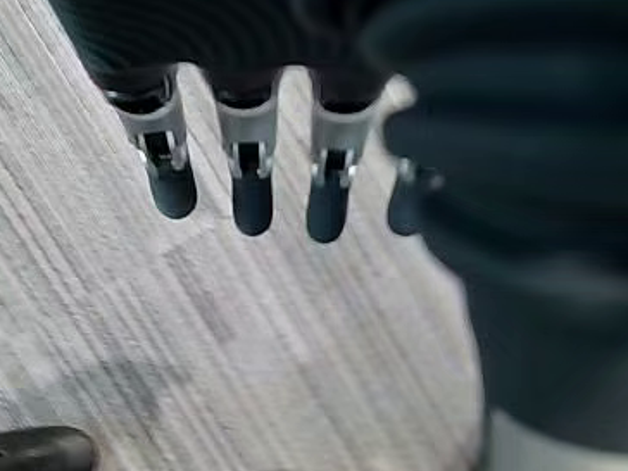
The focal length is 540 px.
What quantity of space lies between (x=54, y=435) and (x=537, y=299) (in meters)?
0.52

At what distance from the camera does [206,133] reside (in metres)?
0.60

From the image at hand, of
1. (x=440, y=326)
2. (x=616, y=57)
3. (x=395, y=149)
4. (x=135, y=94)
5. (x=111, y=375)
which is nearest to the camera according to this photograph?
(x=616, y=57)

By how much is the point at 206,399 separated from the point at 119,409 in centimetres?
8.1

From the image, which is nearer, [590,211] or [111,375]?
[590,211]

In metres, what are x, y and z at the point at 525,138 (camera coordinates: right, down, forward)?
(0.022, -0.010, 0.056)

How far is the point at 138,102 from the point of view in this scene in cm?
14.5

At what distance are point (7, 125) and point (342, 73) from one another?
1.706 feet

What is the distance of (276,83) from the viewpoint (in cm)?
15.7

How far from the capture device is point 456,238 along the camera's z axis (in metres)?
0.07

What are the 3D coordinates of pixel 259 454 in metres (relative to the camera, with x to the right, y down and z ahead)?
(-0.057, 0.228, 0.538)

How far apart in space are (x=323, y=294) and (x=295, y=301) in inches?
1.33

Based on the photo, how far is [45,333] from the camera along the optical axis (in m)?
0.50

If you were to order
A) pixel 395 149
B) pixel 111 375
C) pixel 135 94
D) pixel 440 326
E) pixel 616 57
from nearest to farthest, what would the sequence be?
1. pixel 616 57
2. pixel 395 149
3. pixel 135 94
4. pixel 111 375
5. pixel 440 326

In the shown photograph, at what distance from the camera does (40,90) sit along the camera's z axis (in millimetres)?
554

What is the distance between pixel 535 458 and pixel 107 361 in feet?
1.67

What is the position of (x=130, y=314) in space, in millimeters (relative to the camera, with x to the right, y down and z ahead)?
(-180, 79, 530)

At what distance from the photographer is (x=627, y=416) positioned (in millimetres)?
59

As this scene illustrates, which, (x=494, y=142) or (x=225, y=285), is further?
(x=225, y=285)

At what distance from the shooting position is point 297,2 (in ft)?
0.24

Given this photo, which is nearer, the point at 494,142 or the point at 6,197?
the point at 494,142

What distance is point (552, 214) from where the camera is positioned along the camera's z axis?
5.7 centimetres

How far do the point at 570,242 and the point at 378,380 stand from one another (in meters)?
0.57
